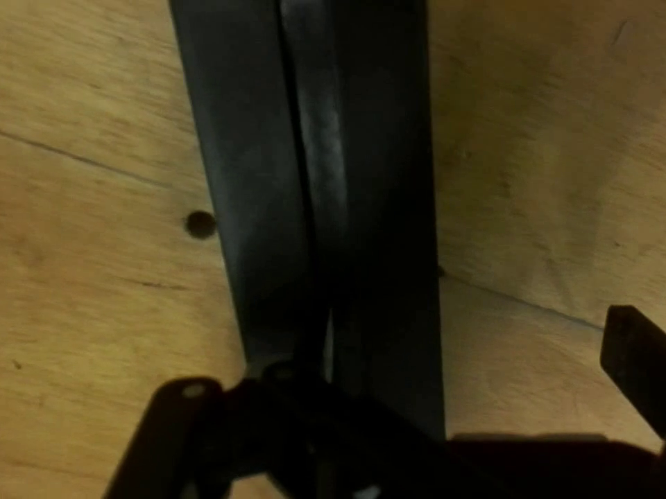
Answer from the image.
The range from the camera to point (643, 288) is 17.4 cm.
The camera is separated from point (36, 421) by 19.4 cm.
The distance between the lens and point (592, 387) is 18.6 cm.
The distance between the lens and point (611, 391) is 18.7 cm.
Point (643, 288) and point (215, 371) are 15.6 cm apart.
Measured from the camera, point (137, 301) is 17.6 cm away.
